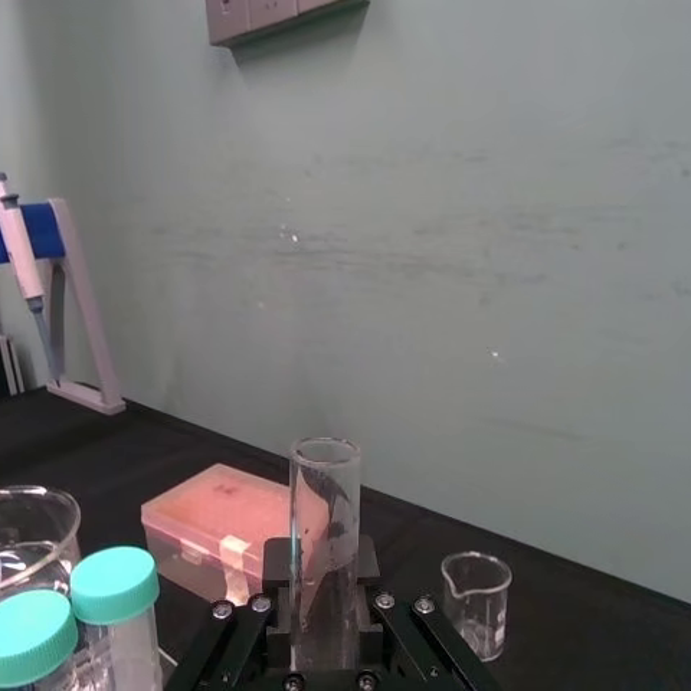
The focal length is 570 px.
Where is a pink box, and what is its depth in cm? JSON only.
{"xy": [210, 524], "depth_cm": 38.4}
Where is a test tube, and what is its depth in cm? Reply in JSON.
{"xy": [331, 554], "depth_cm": 14.5}
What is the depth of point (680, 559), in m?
0.62
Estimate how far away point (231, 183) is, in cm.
94.0
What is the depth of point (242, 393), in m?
1.06
